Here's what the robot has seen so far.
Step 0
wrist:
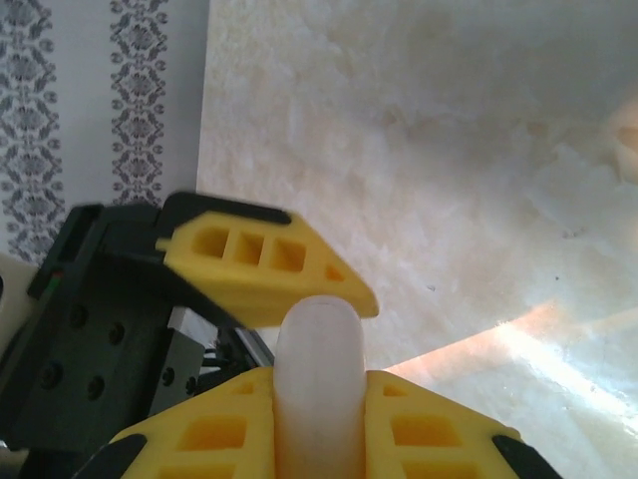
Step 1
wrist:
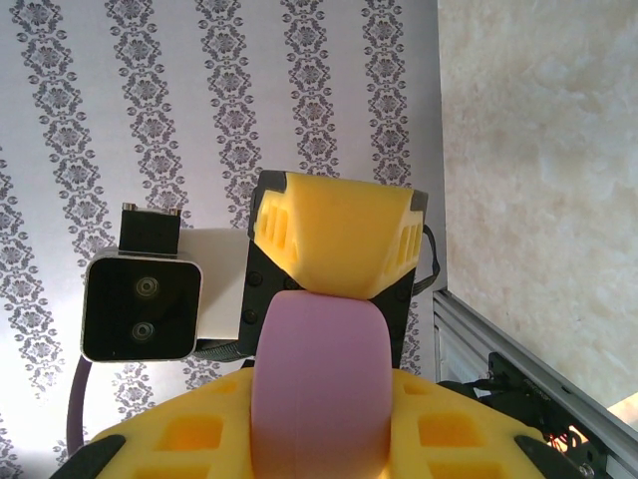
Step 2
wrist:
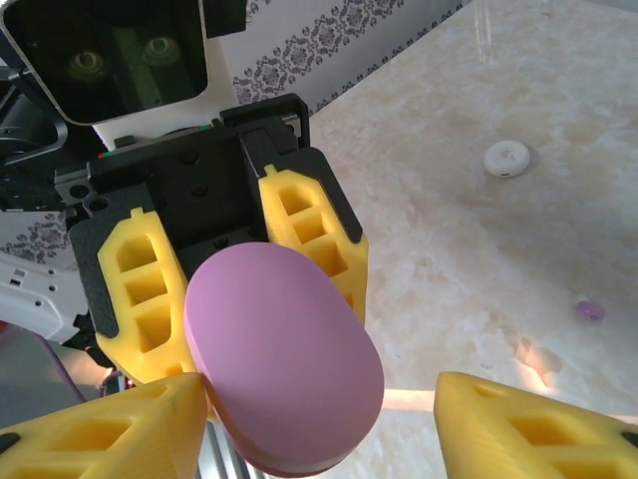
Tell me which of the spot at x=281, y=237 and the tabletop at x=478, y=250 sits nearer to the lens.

the spot at x=281, y=237

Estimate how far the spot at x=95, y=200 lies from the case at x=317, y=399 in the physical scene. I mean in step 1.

~0.707 m

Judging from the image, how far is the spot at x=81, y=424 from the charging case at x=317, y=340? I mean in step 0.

~0.079 m

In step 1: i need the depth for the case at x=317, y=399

~0.073 m

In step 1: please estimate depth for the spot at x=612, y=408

~0.373 m

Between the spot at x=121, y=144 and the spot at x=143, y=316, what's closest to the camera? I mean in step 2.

the spot at x=143, y=316

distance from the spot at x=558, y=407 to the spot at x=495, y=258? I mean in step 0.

~0.074 m

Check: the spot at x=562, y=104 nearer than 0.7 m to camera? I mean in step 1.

yep

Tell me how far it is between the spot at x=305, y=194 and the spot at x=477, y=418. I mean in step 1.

~0.062 m

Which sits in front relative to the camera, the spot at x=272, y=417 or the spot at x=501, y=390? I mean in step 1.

the spot at x=272, y=417

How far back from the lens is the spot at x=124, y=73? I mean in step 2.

~0.101 m

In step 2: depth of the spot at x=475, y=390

~0.080 m

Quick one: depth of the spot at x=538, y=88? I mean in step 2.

~0.518 m

